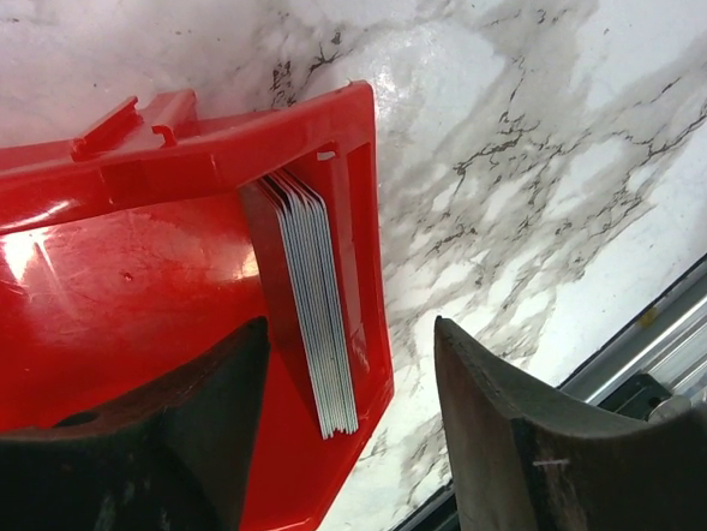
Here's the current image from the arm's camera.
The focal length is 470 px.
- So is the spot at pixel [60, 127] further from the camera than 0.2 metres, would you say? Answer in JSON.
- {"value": false}
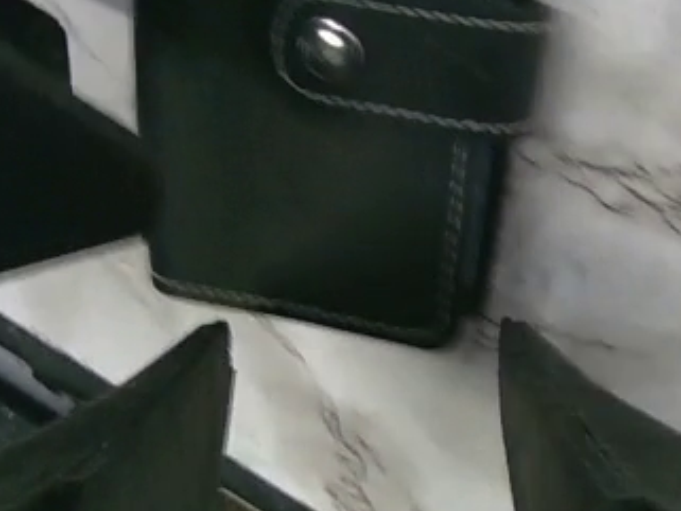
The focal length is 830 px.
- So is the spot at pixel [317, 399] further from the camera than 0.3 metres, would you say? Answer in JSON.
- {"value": false}
